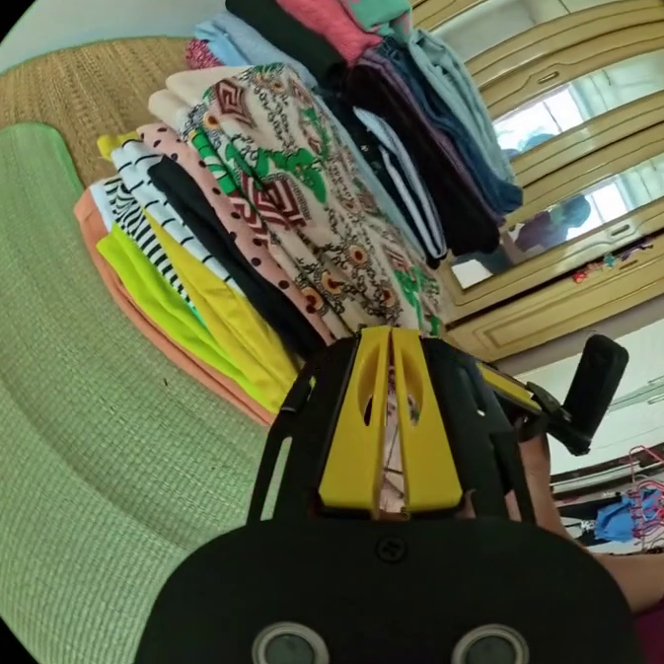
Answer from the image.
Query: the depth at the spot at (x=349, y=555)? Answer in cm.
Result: 4.5 cm
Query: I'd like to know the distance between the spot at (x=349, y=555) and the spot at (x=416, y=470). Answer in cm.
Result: 2.9 cm
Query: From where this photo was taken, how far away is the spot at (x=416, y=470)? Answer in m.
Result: 0.064 m
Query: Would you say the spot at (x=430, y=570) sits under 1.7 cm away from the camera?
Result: No
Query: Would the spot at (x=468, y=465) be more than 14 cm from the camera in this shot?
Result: No
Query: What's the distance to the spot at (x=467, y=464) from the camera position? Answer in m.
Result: 0.062 m
